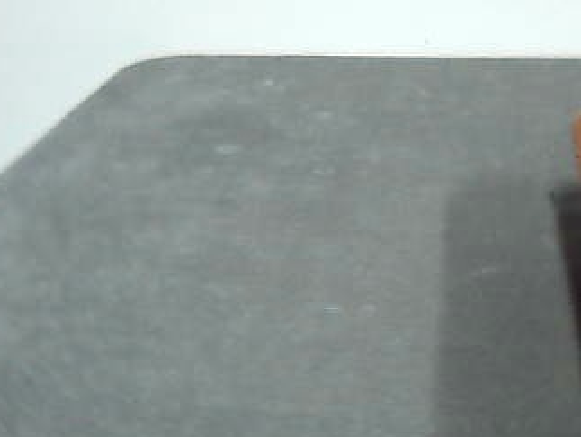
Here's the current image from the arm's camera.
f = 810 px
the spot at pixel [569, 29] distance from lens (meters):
0.68
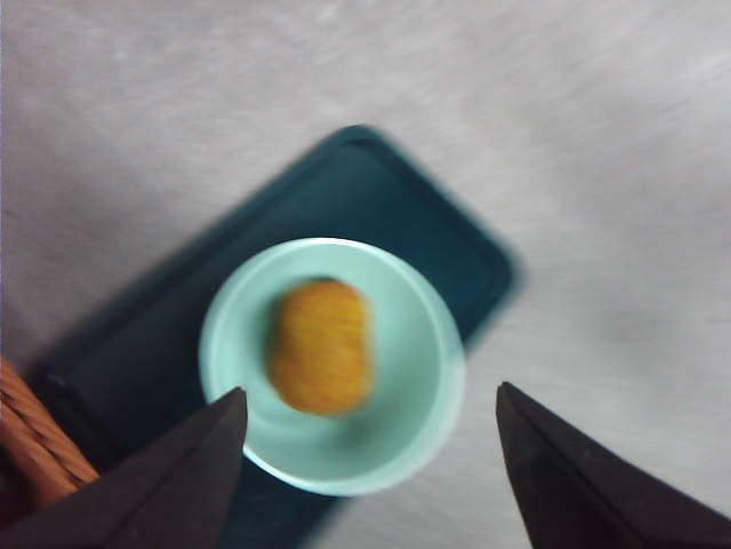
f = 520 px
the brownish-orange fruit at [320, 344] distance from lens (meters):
0.26
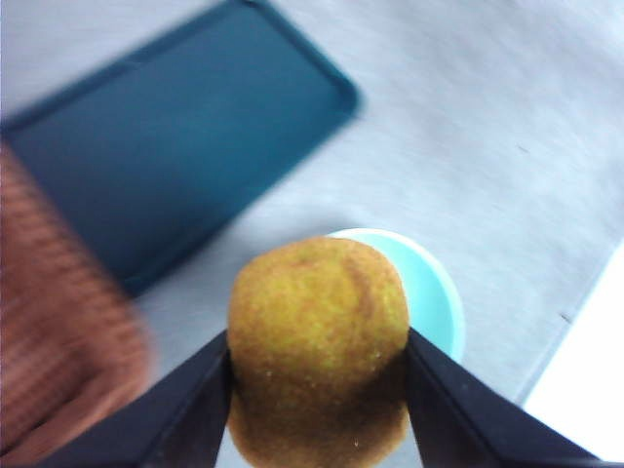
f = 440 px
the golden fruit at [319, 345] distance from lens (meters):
0.10
